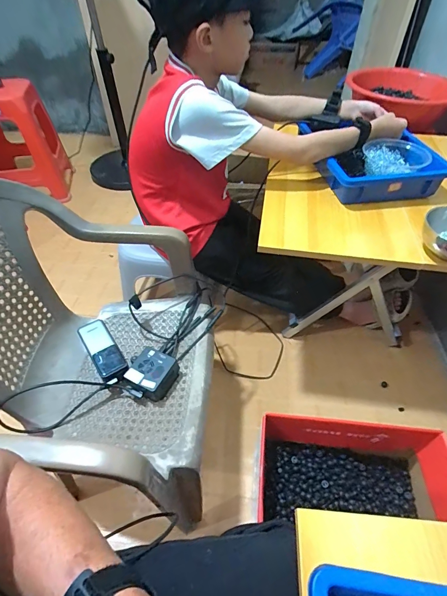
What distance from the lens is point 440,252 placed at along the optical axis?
0.582 m

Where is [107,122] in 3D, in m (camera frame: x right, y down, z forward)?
(-0.775, -1.171, 2.181)

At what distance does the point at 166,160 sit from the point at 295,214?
0.309m

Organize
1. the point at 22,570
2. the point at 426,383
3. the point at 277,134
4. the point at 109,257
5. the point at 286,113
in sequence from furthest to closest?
the point at 109,257, the point at 426,383, the point at 286,113, the point at 277,134, the point at 22,570

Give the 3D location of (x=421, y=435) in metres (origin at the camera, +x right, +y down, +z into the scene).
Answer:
(0.426, 0.294, 0.700)

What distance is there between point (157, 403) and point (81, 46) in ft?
5.847

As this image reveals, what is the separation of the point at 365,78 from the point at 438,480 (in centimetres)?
119.7

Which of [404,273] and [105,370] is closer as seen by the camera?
[105,370]

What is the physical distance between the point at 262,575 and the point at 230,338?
0.780m

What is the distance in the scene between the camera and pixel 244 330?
1.133m

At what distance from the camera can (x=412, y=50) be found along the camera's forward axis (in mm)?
1391

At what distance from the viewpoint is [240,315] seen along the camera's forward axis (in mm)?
1152

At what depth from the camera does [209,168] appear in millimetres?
689

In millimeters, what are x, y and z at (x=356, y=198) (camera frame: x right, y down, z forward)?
(286, -213, 700)

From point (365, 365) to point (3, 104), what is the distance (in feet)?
5.744

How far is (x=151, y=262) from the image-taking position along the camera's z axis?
0.898 metres

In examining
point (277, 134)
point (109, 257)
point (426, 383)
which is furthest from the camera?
point (109, 257)

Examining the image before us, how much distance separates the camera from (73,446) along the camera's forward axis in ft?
1.256

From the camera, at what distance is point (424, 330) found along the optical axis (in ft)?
3.678

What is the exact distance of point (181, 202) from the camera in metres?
0.787

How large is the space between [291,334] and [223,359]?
0.235m

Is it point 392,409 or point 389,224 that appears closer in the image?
point 389,224

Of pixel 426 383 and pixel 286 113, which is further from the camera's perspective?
pixel 426 383
